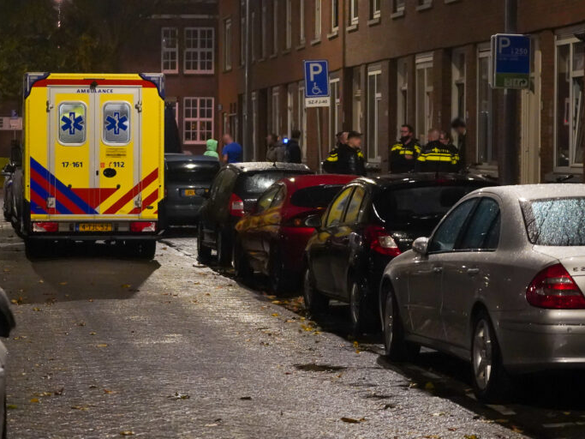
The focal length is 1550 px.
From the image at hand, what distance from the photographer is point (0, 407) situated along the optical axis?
5.98 metres

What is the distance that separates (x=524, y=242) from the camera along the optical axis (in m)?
9.40

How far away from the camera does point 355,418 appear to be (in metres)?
9.24

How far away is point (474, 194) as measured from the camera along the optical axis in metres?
10.7

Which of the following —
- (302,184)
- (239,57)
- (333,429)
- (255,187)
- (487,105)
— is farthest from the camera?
(239,57)

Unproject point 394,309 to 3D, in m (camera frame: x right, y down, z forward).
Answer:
(0.79, 0.70, 12.03)

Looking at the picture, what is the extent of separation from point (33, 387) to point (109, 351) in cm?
198

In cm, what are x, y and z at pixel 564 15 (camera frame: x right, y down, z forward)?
(447, -335, 2543)

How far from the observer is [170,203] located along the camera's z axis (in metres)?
30.5

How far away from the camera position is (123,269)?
21911 mm

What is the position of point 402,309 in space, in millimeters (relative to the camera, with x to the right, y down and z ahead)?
(842, 682, 11783)

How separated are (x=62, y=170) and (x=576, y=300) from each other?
15247 millimetres

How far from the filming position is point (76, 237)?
2332 cm

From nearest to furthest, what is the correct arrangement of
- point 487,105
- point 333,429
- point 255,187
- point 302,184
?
point 333,429, point 302,184, point 255,187, point 487,105

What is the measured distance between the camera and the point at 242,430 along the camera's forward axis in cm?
882

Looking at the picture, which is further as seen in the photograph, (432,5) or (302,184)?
(432,5)

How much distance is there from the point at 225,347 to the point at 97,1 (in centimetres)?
5875

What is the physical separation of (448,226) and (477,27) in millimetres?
19416

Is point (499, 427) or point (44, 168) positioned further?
point (44, 168)

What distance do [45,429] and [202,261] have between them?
14.9 meters

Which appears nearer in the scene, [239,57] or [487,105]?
[487,105]

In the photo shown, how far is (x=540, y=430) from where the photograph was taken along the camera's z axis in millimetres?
8833

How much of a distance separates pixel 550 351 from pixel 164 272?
519 inches
